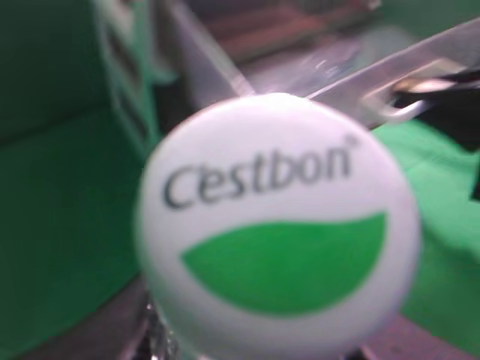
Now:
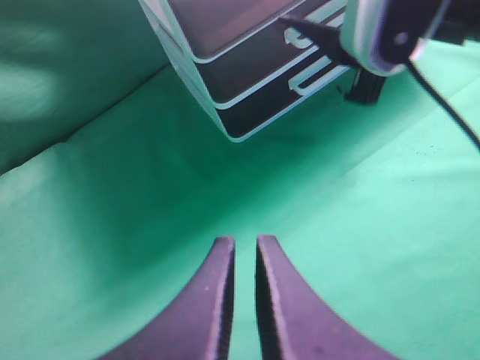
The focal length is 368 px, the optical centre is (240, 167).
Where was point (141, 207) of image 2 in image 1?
[36, 256]
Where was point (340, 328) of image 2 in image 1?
on the gripper
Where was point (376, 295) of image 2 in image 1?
out of view
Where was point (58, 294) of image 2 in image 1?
out of view
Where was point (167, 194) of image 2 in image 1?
[76, 244]
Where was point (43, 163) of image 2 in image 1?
out of view
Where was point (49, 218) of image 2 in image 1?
out of view
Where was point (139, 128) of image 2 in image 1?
[57, 165]
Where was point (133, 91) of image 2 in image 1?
[59, 125]
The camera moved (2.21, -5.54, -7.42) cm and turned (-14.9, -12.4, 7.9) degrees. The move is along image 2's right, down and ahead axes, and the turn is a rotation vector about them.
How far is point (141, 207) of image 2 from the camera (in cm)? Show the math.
Match in image 1: (36, 256)
Lens distortion: small
Without the rotation = (36, 256) rotated by (14.9, 12.4, -7.9) degrees = (141, 174)
Disparity in y = 174 − 207 = -33 px
Pixels from centre = 174 − 167 = 7 px
Depth = (focal length × move down − pixels from centre × move ahead) ÷ disparity = (368 × (-5.54) − 7 × (-7.42)) ÷ (-33) = (-2038.72 − (-51.94)) ÷ (-33) = -1986.78 ÷ (-33) = 60.2 cm
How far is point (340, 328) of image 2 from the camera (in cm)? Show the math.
Match in image 1: it moves with the camera, so can't triangulate
Estimated depth ≈ 7.1 cm
